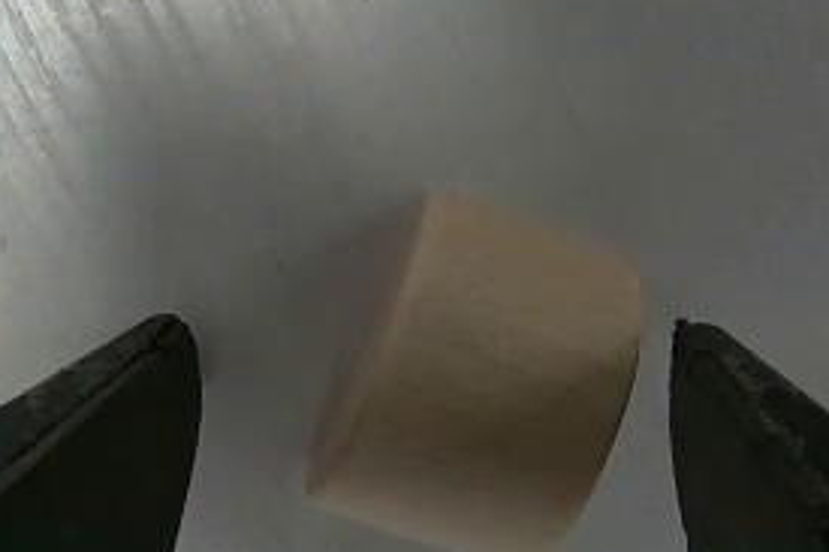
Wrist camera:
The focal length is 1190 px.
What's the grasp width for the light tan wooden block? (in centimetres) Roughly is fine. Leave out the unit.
3
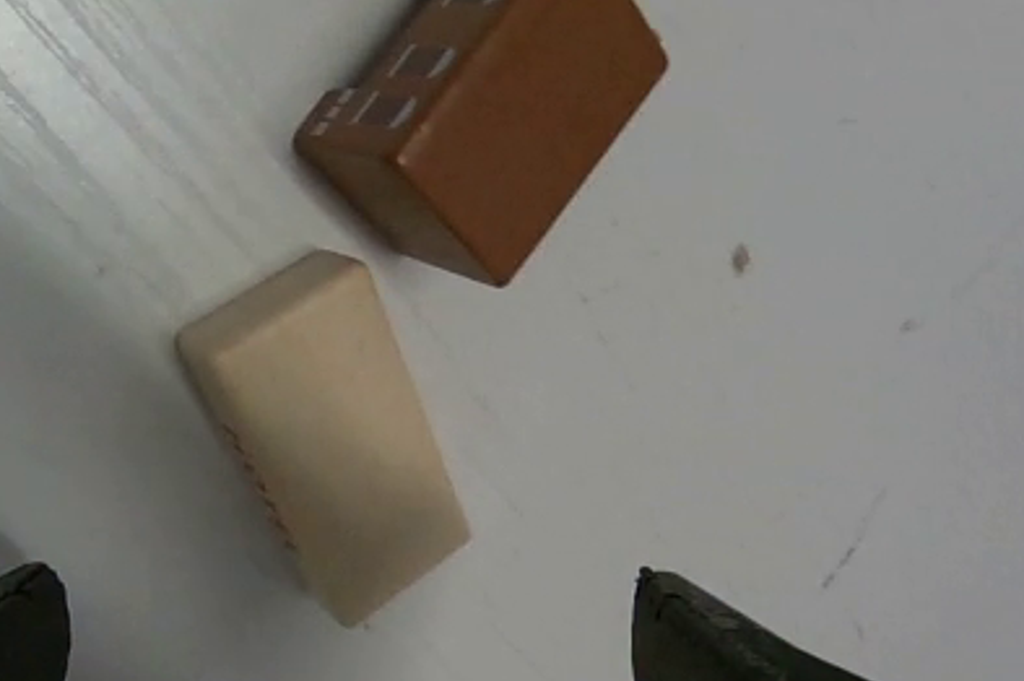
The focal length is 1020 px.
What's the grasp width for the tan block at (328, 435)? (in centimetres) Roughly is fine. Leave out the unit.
3
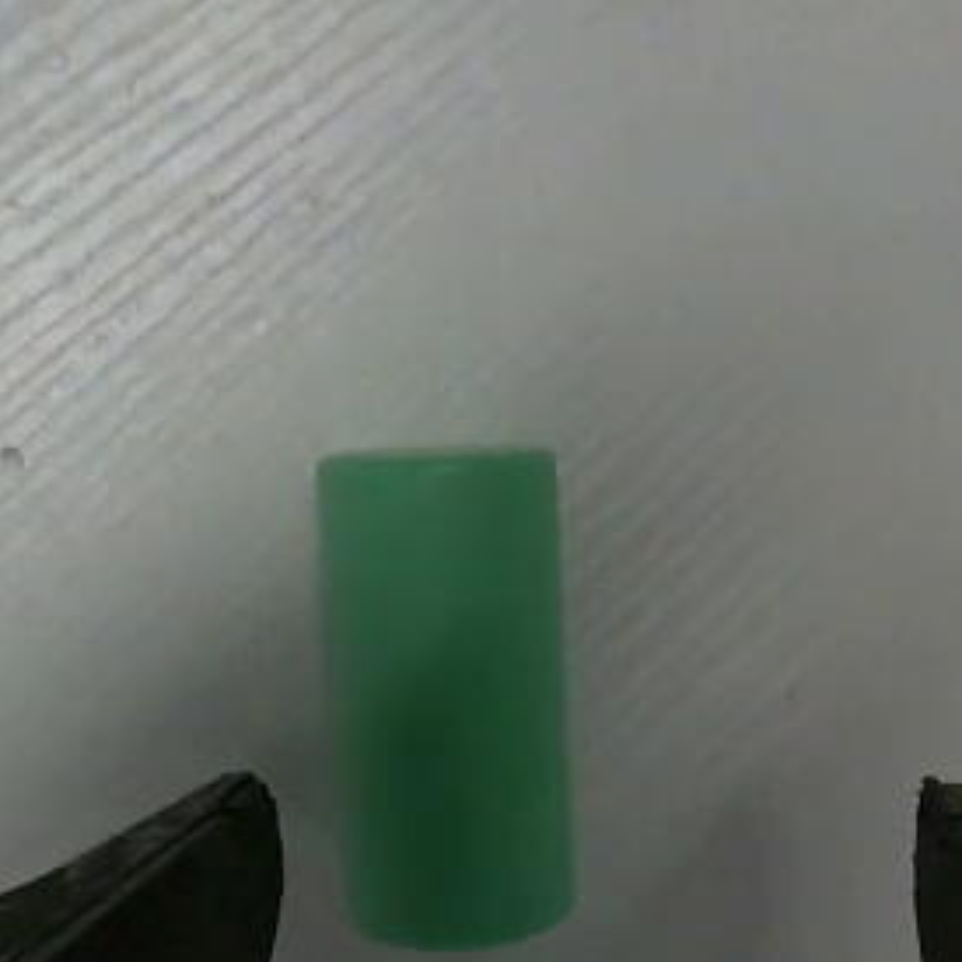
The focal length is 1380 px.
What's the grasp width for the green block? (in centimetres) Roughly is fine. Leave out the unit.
3
